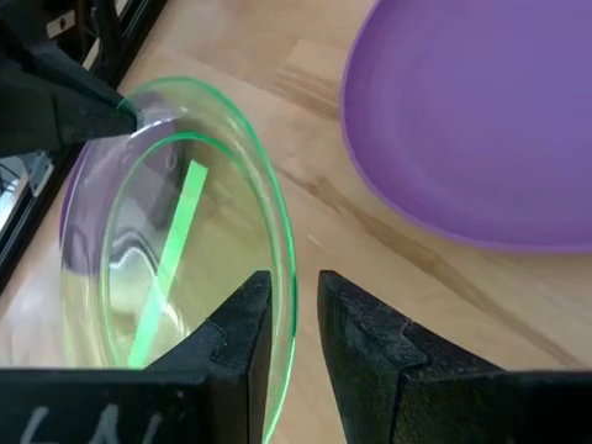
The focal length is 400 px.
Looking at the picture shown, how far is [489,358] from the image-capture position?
17.2 cm

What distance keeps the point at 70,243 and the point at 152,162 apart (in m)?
0.064

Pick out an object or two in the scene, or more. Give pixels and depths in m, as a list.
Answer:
- large purple plate (509, 117): 0.195 m
- translucent neon-green plate (175, 267): 0.172 m
- wooden tabletop (380, 267): 0.213 m

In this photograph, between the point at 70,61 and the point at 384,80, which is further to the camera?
the point at 384,80

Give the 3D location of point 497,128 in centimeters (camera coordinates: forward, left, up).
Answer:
(19.7, -9.4, 4.4)

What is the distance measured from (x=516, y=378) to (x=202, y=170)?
0.480 feet

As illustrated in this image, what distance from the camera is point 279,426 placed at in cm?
21.6

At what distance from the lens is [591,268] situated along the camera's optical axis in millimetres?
163

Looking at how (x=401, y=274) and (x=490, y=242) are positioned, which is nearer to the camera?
(x=490, y=242)

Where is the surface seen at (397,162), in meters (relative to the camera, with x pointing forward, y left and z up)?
(0.215, -0.052, 0.031)

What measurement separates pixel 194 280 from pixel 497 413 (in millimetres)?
142

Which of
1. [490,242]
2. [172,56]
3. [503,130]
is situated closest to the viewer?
[490,242]

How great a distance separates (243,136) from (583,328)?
0.484 feet

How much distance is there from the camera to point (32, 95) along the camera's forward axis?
0.512 feet

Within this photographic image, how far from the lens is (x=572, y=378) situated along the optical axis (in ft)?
0.123

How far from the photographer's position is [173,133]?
0.170 meters

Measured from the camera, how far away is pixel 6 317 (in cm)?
50.1

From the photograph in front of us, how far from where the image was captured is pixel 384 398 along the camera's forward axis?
2.59 inches
